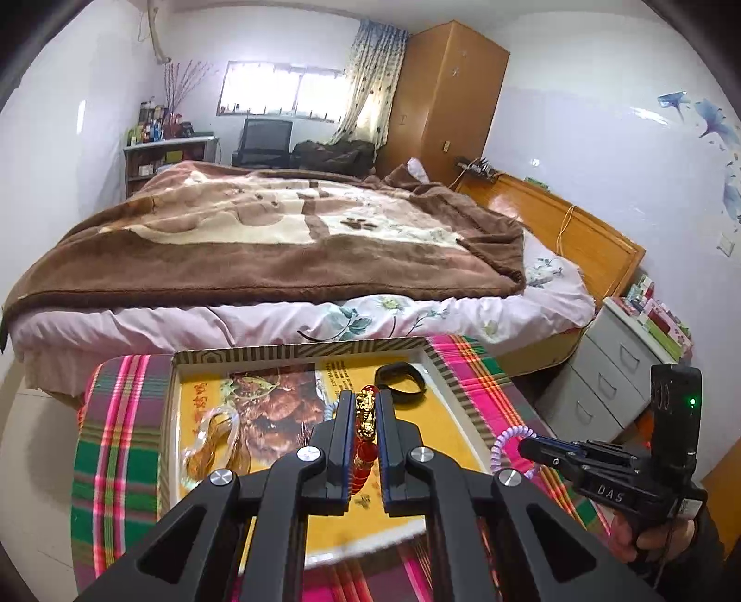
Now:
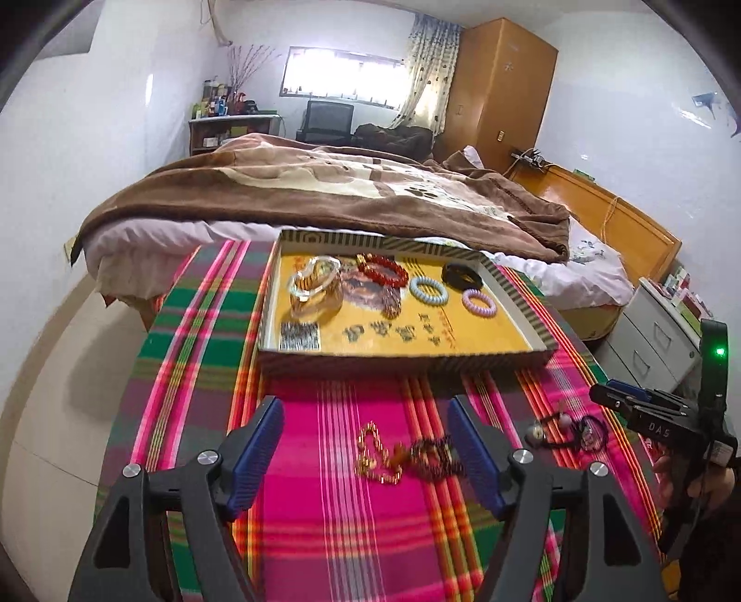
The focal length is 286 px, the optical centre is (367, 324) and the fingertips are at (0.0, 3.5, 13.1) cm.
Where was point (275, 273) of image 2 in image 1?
[174, 416]
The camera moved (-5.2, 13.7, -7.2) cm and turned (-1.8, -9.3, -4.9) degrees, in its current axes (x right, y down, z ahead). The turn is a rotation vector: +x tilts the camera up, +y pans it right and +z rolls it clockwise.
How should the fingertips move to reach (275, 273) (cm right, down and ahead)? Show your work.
Same point in image 1: (174, 416)
Lens distortion: too large to triangulate
Depth ≈ 32.2 cm
Right of the camera ≈ -10.9 cm
Down from the camera ≈ -6.0 cm
From the fingertips = (right, down, depth) - fingertips = (-10.9, -6.0, 32.2) - (0.0, 3.5, 13.1) = (-10.9, -9.5, 19.1) cm
Between the fingers? no
